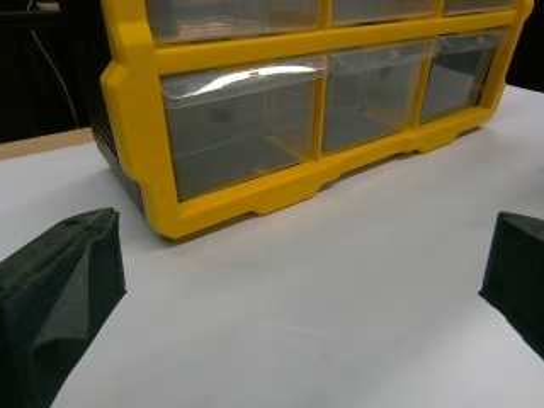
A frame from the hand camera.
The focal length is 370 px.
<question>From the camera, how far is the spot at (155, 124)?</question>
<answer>19.6 cm.</answer>
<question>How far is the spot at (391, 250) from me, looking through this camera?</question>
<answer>24.3 cm.</answer>
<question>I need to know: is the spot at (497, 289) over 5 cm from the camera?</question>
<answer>Yes.</answer>
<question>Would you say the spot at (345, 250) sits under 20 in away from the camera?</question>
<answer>Yes.</answer>
